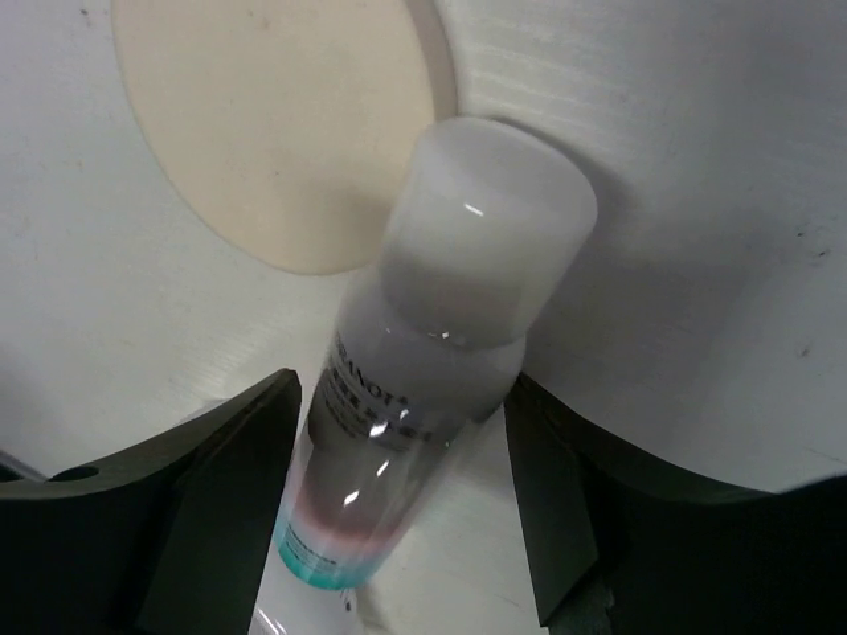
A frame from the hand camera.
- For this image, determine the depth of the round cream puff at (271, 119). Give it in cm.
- 12.0 centimeters
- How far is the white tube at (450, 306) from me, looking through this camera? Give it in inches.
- 4.0 inches
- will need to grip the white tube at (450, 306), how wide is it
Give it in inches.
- 1.6 inches
